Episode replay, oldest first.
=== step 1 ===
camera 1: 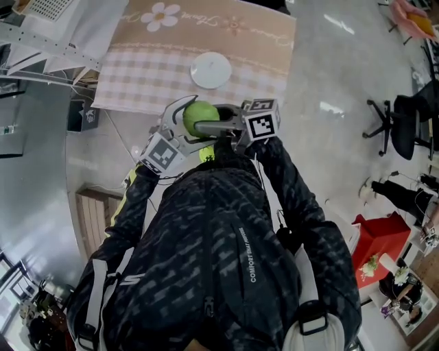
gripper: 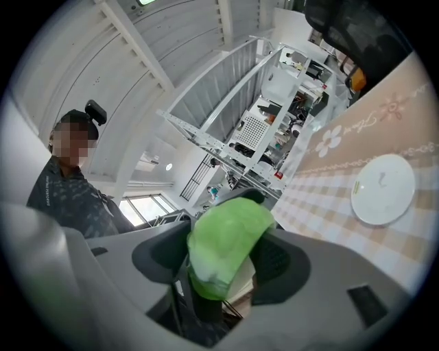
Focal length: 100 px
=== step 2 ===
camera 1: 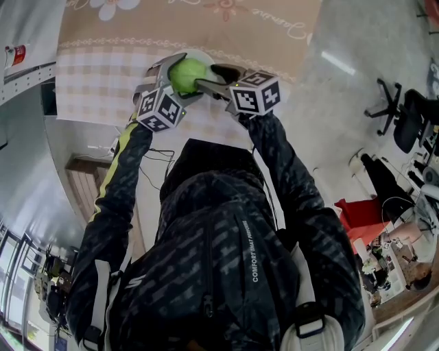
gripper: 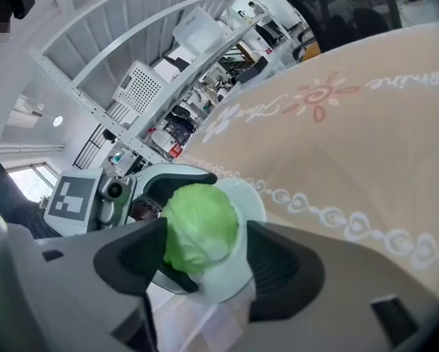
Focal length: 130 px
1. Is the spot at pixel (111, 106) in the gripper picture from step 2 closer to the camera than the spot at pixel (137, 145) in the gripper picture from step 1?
yes
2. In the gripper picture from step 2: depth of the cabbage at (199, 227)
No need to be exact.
about 11 cm
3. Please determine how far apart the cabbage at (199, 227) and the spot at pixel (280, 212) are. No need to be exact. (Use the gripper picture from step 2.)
about 8 cm
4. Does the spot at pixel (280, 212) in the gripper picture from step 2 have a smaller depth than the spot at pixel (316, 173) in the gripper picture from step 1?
yes
